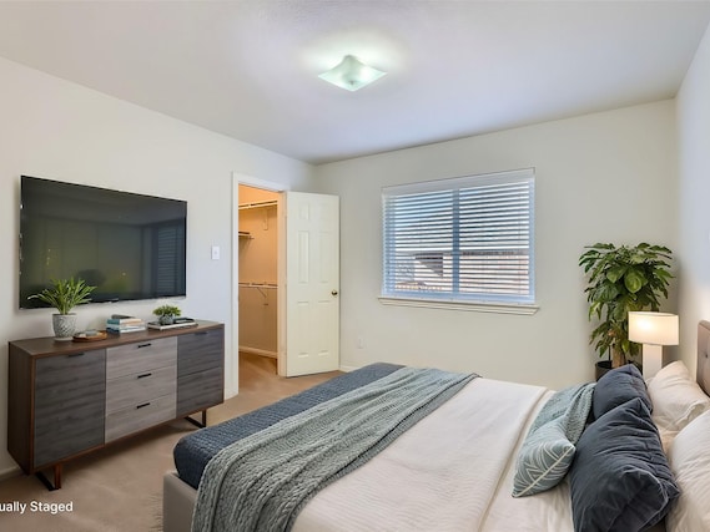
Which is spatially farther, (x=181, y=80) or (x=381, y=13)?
(x=181, y=80)

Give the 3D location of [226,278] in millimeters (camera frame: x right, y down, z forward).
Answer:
(-1283, 124, 3867)

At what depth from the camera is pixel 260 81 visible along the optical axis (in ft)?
8.93

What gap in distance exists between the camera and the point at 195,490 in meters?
1.54

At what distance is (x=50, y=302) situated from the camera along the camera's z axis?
250cm

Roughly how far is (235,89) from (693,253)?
3.32 meters

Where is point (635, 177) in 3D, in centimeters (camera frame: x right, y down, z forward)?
(228, -72, 311)

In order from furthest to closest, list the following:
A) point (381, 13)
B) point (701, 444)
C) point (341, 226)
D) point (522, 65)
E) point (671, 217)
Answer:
point (341, 226) → point (671, 217) → point (522, 65) → point (381, 13) → point (701, 444)

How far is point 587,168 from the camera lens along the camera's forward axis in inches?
130

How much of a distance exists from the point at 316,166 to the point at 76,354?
3.44 meters

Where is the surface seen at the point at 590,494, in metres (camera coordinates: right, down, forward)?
(0.64, 0.62, 1.05)

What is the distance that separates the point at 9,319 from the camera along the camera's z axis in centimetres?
244

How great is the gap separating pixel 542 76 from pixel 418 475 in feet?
8.60

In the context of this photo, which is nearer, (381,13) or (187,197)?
(381,13)

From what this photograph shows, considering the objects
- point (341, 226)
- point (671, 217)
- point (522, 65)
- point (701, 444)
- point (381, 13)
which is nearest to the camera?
point (701, 444)

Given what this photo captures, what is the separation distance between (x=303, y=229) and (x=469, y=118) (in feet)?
7.11

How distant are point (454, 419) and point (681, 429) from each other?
87cm

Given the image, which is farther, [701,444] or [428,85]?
[428,85]

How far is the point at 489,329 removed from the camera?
376 centimetres

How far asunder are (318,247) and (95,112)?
2495mm

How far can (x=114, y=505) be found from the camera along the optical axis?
6.94 ft

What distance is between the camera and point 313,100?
9.94 feet

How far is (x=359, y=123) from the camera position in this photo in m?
3.52
